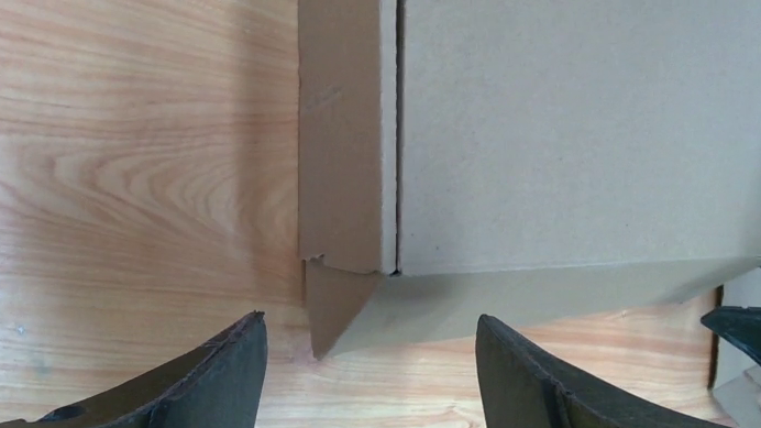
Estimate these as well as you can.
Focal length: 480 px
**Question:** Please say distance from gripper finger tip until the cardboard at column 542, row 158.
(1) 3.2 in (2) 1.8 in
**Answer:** (1)

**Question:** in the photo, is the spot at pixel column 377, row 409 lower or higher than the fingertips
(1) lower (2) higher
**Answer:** (1)

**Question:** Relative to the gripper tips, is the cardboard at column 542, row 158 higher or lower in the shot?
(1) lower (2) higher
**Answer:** (2)

